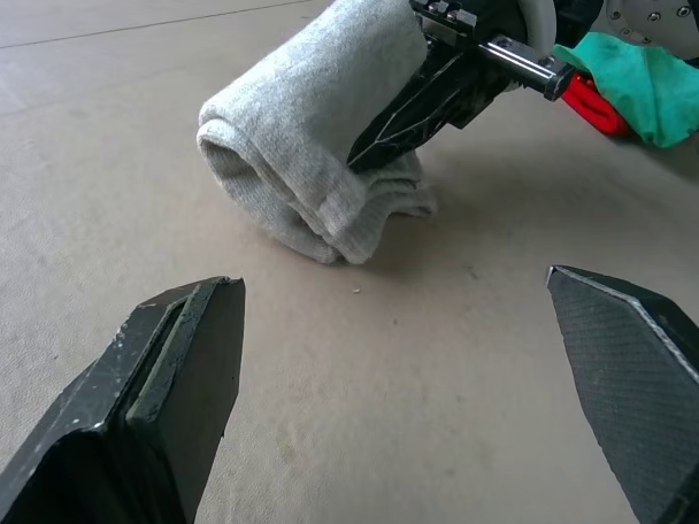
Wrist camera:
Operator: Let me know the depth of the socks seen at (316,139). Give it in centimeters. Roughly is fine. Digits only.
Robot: 16
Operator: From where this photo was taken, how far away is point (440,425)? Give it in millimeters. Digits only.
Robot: 151
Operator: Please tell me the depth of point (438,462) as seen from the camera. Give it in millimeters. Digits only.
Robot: 142
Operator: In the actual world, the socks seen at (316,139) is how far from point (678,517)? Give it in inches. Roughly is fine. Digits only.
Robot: 5
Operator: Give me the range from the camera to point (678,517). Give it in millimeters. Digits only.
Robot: 60
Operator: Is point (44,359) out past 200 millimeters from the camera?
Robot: No
